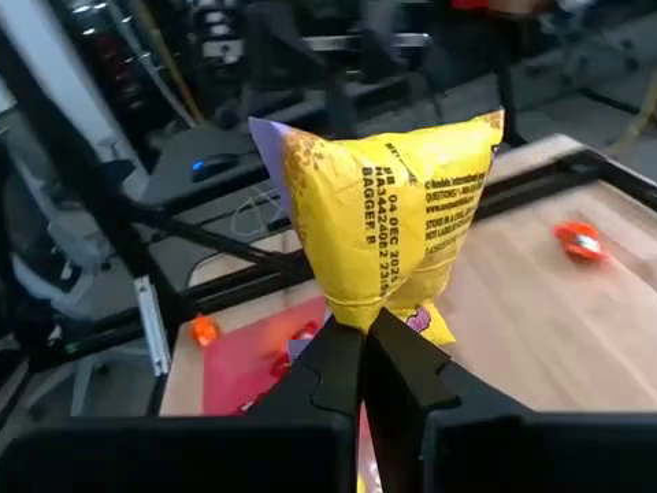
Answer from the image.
Based on this photo, what's the distance between point column 352, row 238 and the packet at column 385, row 226? Answer in centimetres. Reply in plain English.
Between point column 352, row 238 and the packet at column 385, row 226, the distance is 0.7 cm.
Distance of point column 652, row 380 from the lens? Answer in centimetres. Reply in plain English.
The camera is separated from point column 652, row 380 by 42.2 cm.
Is the packet at column 385, row 226 less than 15 cm from the camera? Answer yes or no.
Yes
Give me the range from the camera to point column 222, row 165. Answer in centimetres. Reply in plain English.
The camera sees point column 222, row 165 at a depth of 112.0 cm.
